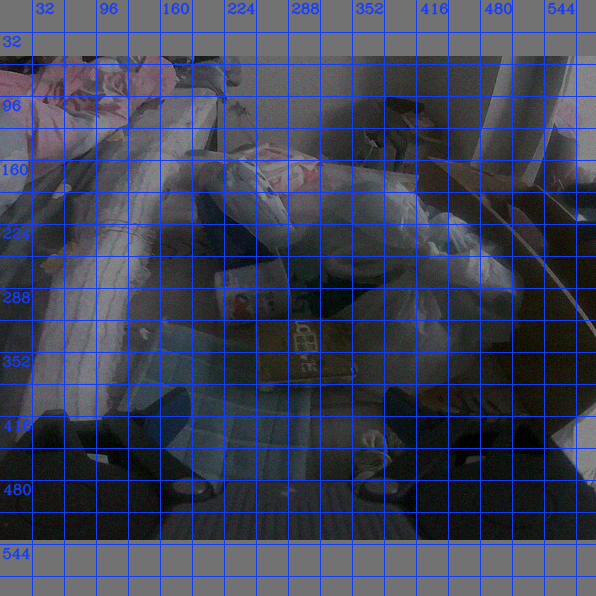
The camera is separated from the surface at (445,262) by 10.2 inches.
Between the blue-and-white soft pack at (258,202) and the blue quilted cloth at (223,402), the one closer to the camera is the blue quilted cloth.
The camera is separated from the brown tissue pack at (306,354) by 9.7 inches.
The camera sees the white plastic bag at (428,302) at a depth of 10.1 inches.
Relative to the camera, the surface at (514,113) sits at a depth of 48.7 inches.
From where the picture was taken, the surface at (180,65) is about 49.0 inches away.
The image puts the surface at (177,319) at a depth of 11.7 inches.
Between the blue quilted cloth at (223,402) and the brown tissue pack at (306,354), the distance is 2.9 inches.
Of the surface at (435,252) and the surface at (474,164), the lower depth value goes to the surface at (435,252).
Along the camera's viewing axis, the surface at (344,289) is 11.8 inches out.
